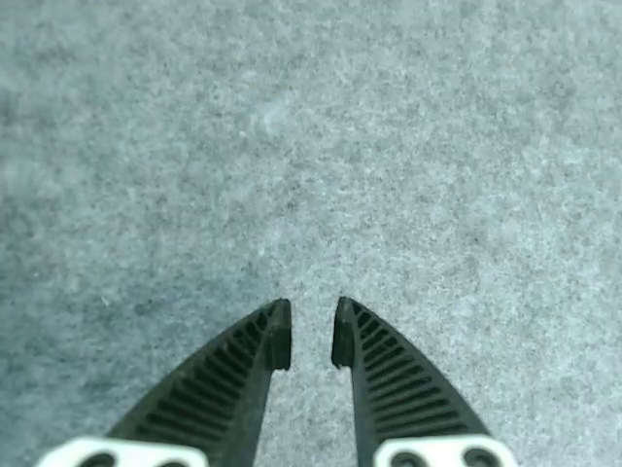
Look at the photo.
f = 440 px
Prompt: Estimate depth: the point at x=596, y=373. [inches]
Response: 7.7 inches

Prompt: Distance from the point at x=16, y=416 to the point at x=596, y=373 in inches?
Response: 8.8 inches

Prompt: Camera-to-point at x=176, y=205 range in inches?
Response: 6.1 inches

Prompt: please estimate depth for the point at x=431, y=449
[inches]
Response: 3.0 inches

